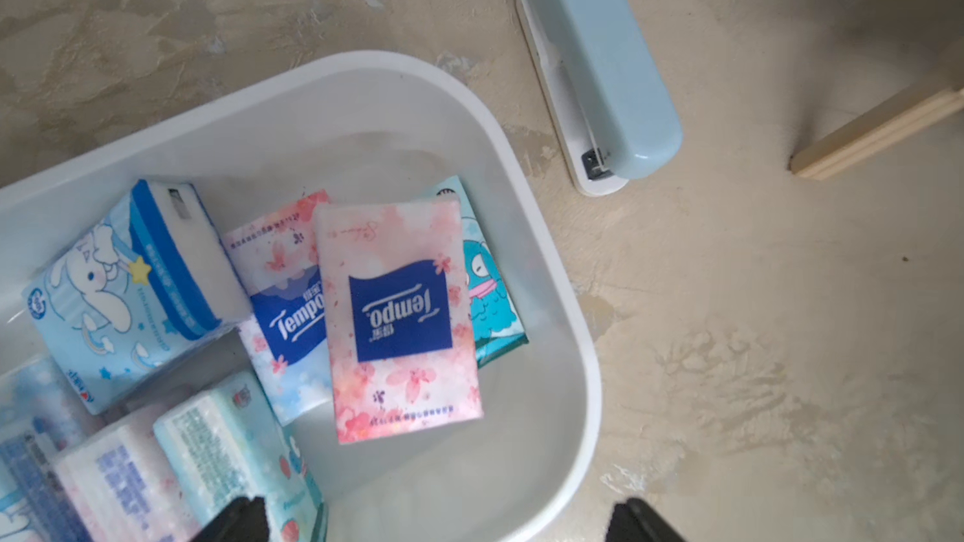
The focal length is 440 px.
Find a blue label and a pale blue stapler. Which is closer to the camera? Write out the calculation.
Blue label: pixel (404, 299), depth: about 15.0 cm
Pale blue stapler: pixel (614, 116), depth: about 17.4 cm
Compare the depths: 15.0 < 17.4
Closer to the camera: blue label
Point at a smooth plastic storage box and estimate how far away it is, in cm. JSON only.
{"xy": [300, 121], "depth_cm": 15.5}
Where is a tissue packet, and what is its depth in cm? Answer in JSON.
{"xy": [231, 450], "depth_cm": 14.2}
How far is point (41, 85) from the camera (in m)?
0.18
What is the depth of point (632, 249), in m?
0.22
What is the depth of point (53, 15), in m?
0.18
